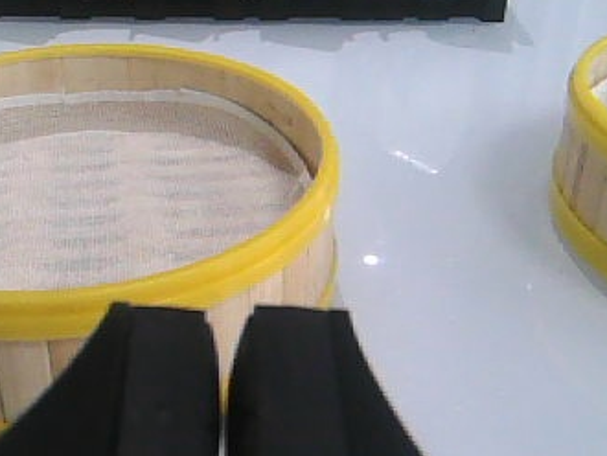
- closest between point [556, 324] and point [343, 50]: point [556, 324]
- closest between point [245, 56] and point [26, 296]: point [26, 296]
- closest between point [600, 15] and point [457, 140]: point [457, 140]
- distance camera to point [429, 21] (centimeters): 68.4
